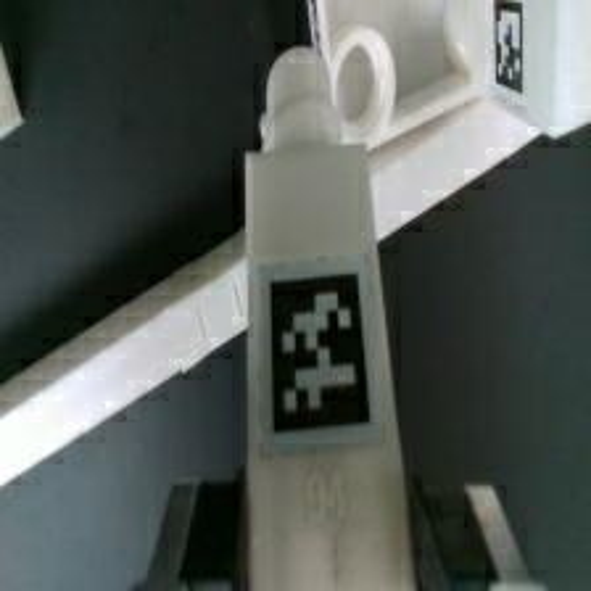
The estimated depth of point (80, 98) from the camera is 212 millimeters.
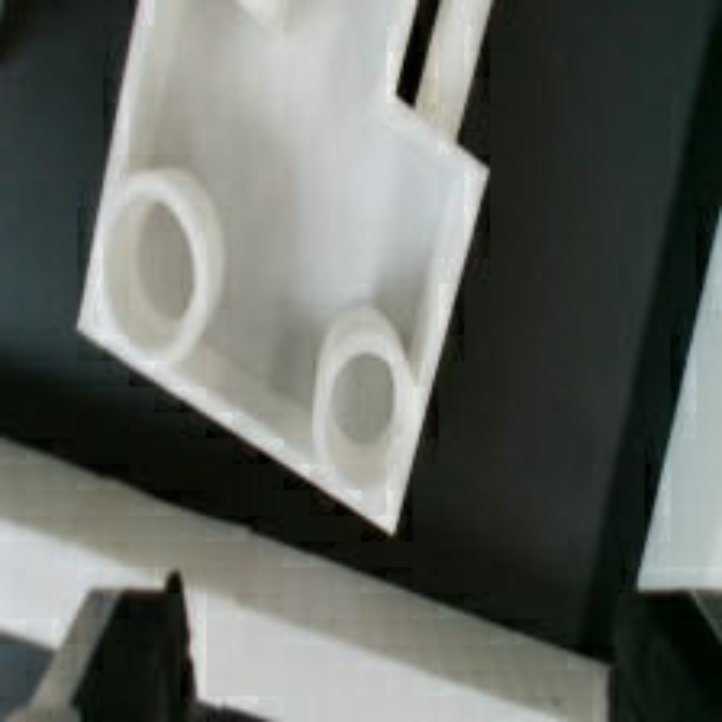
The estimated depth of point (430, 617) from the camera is 191 millimeters.
